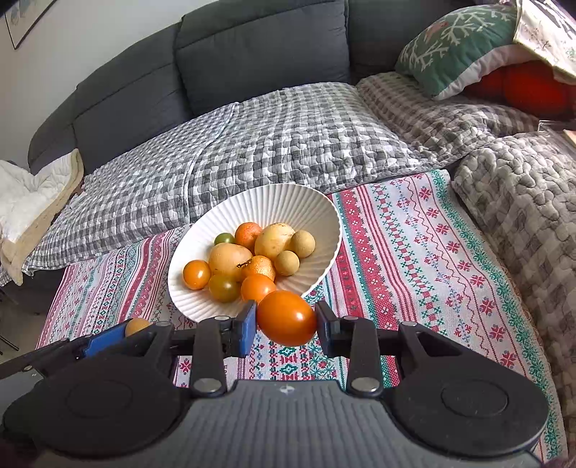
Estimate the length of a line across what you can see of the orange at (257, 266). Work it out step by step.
Physical size ≈ 3.0 cm
Opposite edges: (243, 265), (273, 269)
Size in the image = √((273 − 243)² + (269 − 265)²) = 30 px
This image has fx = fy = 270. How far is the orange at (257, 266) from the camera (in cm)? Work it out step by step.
Depth = focal length × physical size / size in the image = 270 × 3.0 / 30 = 27.0 cm
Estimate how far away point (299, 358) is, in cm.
22.5
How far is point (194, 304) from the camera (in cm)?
26.5
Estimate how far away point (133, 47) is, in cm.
71.6
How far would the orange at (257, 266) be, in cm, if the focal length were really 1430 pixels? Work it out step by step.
Depth = focal length × physical size / size in the image = 1430 × 3.0 / 30 = 143.0 cm
